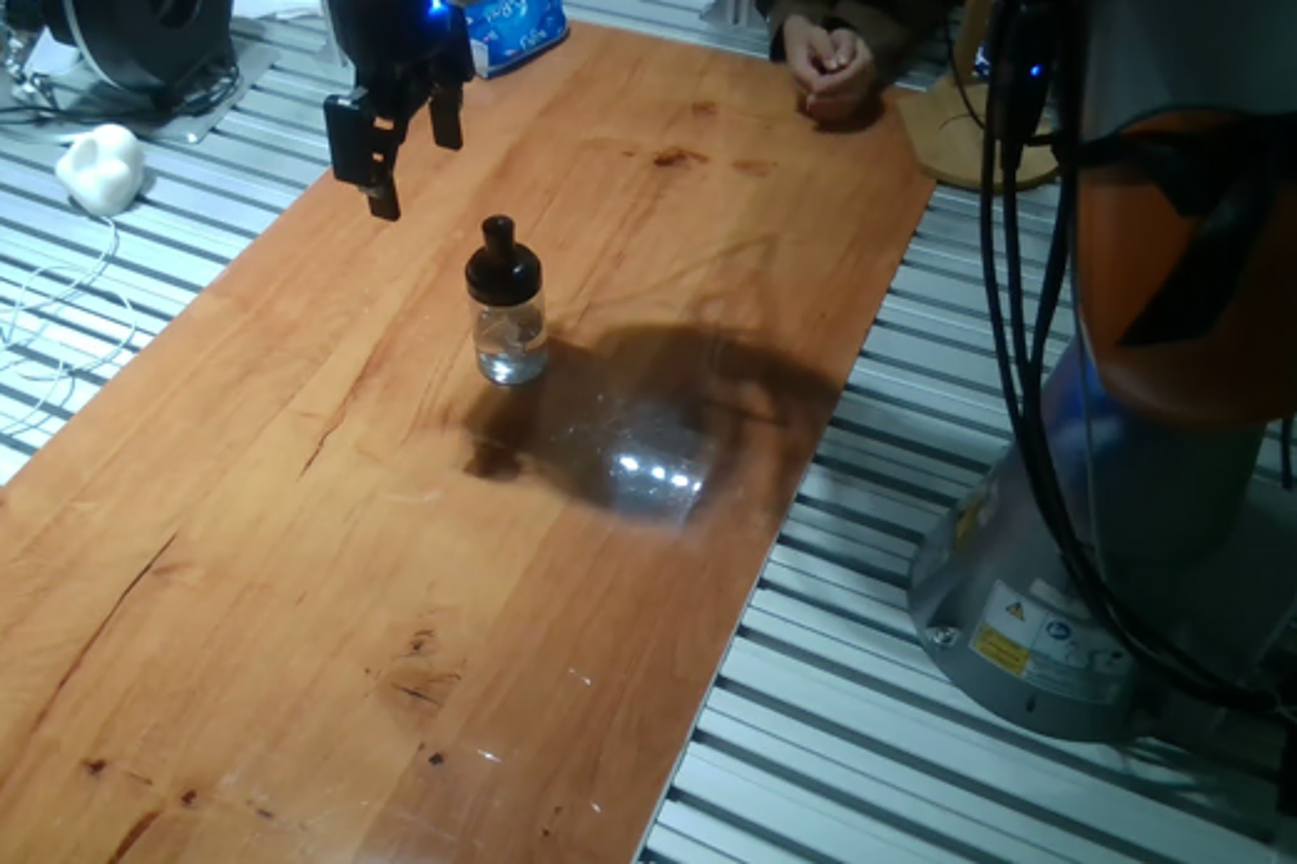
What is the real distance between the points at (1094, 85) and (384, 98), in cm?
43.4
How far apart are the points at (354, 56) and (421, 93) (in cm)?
6.6
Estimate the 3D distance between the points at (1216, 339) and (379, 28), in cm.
49.7
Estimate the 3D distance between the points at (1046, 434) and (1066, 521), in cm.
5.3
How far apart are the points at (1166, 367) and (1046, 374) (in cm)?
19.9
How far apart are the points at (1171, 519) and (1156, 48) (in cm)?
29.1
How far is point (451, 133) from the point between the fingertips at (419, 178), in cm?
4.5
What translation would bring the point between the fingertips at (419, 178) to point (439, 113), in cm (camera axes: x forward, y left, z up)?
0.5, -1.4, 4.9
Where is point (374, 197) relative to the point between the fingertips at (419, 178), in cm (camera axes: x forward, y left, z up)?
-5.0, 2.4, -2.4
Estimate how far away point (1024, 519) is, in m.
0.689
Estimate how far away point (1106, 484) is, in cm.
65.6
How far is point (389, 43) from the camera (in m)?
0.717
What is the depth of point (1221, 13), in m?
0.446
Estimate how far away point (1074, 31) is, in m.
0.500
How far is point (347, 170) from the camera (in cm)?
75.9
